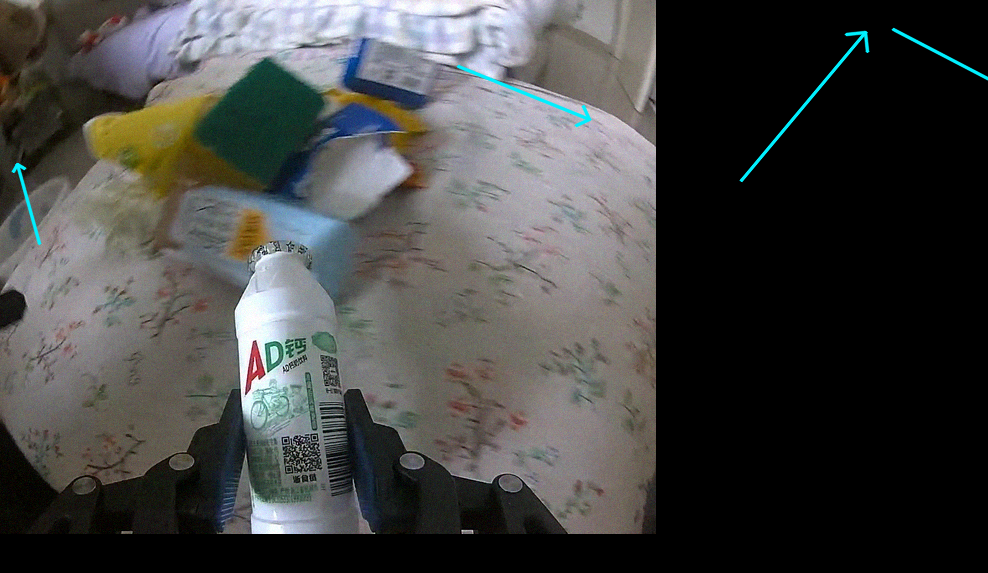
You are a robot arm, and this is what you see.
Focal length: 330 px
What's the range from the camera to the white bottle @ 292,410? It's about 8.6 cm away.
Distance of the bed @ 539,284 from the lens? Estimated at 18.3 cm.
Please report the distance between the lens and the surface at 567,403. The surface at 567,403 sits about 13.9 cm away.
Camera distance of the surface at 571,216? Somewhere near 21.3 cm.
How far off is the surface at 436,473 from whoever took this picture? Roughly 6.5 cm.
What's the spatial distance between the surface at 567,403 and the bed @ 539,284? Somewhere around 7.6 cm.
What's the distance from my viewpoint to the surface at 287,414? Estimated at 8.6 cm.
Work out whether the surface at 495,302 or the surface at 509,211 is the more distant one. The surface at 509,211 is the farther one.
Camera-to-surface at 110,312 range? Approximately 20.3 cm.
